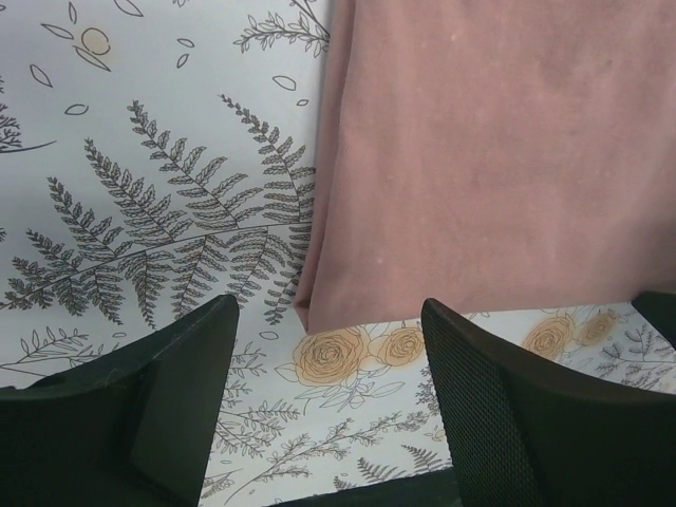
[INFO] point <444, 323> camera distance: 118 millimetres.
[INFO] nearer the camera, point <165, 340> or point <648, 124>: Point <165, 340>.
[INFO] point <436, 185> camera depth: 171 millimetres.
